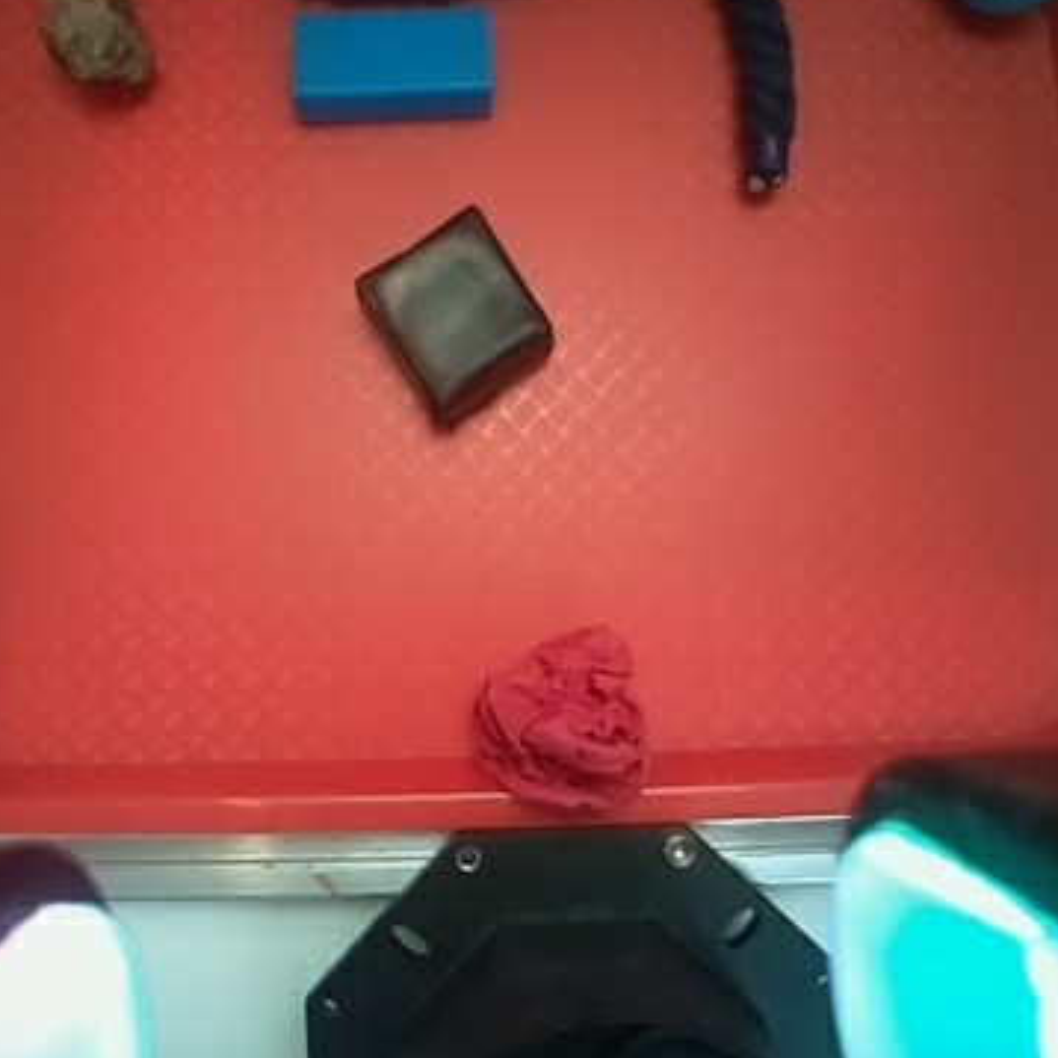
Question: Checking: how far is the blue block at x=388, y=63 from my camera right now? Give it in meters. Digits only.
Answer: 0.28

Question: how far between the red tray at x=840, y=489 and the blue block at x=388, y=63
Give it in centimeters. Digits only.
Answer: 18

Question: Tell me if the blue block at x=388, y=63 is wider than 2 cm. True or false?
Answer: True.

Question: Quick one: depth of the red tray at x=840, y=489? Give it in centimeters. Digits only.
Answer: 29

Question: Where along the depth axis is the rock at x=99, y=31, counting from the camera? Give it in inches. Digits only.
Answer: 11

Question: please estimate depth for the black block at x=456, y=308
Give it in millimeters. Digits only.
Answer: 264

